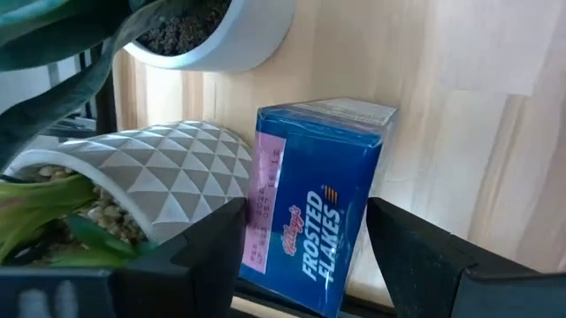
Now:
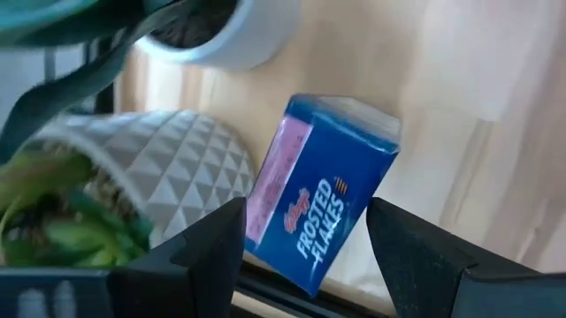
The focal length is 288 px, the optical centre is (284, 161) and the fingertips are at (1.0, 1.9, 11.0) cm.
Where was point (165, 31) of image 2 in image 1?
[158, 37]
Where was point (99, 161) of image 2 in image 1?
[99, 183]
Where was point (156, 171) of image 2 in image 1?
[160, 189]
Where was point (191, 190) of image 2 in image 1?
[201, 203]
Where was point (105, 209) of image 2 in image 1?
[110, 235]
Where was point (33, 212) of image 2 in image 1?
[37, 244]
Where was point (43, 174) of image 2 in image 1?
[42, 202]
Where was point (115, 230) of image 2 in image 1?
[122, 256]
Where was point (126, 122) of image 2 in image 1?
[124, 139]
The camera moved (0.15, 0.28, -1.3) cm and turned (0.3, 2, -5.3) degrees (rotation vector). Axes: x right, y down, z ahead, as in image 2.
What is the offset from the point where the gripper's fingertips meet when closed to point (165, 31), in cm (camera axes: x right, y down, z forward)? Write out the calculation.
In image 1: (158, 37)
Lens distortion: small
With the camera's turn undone = (158, 37) rotated by (-0.3, -2, 5.3) degrees = (158, 25)
Shift in x = 158 - 165 = -7 px, too small to triangulate
Estimated depth ≈ 17.0 cm
Right of the camera = (x - centre x) × depth / focal length = (165 - 284) × 17.0 / 288 = -7.0 cm
Down from the camera = (y - centre y) × depth / focal length = (31 - 161) × 17.0 / 288 = -7.7 cm
Offset = (right, down, depth) - fingertips = (-7.0, -7.7, 17.0) - (1.0, 1.9, 11.0) = (-8.0, -9.6, 6.0) cm
Between the fingers? no
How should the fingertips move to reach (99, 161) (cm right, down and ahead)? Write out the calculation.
In image 1: (99, 183)
Lens distortion: small
With the camera's turn undone = (99, 183) rotated by (-0.3, -2, 5.3) degrees = (83, 167)
Shift in x = 83 - 99 = -16 px
Pixels from centre = 83 - 284 = -201 px
Depth = (focal length × move right - pixels from centre × move ahead) / shift = (288 × 0.15 - (-201) × (-1.3)) / (-16) = (43.2 - 261.3) / (-16) = -218.1 / (-16) = 13.6 cm
Right of the camera ≈ -8.9 cm
Down from the camera ≈ 0.0 cm
Offset = (right, down, depth) - fingertips = (-8.9, 0.0, 13.6) - (1.0, 1.9, 11.0) = (-9.9, -1.9, 2.6) cm
Between the fingers? no
